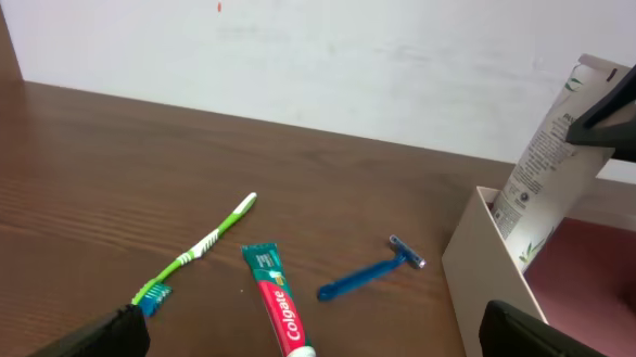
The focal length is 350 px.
Should the hand be moved left or right to match up with the red-and-green toothpaste tube at (280, 315)?
left

I need to know whether the blue plastic razor at (373, 276) is less than 500 mm from the hand's fingertips. (yes/no)
yes

Depth of the green-and-white toothbrush at (200, 250) from the viewer?
322 mm

Relative to where the hand is now, is the green-and-white toothbrush at (200, 250) left or right?
left

Approach-axis distance from fingertips to the red-and-green toothpaste tube at (280, 315), please.
127 mm

